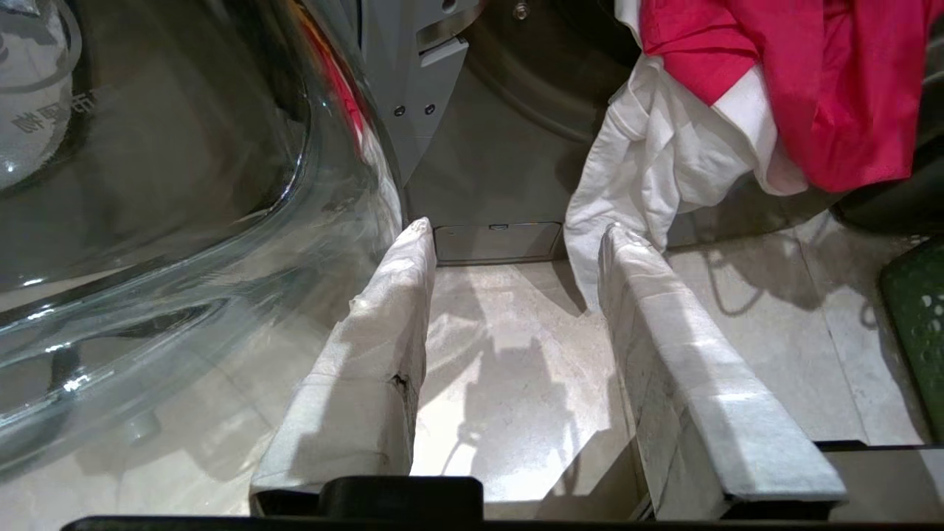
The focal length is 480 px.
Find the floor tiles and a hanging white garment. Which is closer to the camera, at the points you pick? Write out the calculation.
Floor tiles: at (509, 368), depth ~ 69.4 cm
Hanging white garment: at (650, 162), depth ~ 32.4 cm
Compare the depths: 32.4 < 69.4
Closer to the camera: hanging white garment
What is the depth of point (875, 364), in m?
0.70
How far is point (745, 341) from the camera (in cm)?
71.5
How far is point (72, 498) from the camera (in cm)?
62.5
